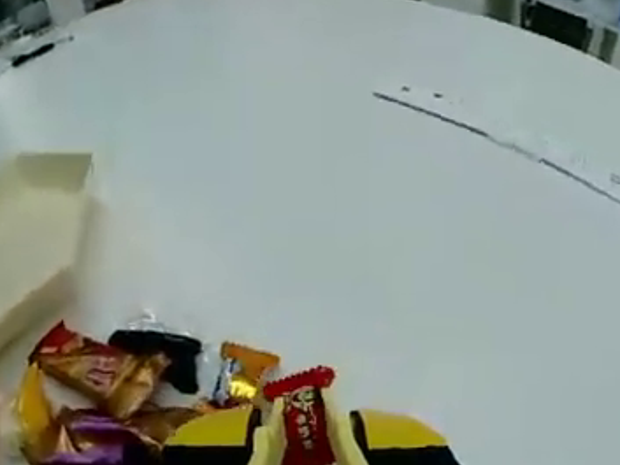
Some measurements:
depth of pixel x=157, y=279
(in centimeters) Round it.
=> It's about 20 centimeters away.
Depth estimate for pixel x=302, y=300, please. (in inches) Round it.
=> It's about 8 inches away.
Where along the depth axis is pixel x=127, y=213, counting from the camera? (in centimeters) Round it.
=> Maybe 25 centimeters.
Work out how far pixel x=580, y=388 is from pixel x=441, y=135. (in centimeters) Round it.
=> I'd say 23 centimeters.
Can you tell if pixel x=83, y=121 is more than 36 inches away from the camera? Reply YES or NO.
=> NO
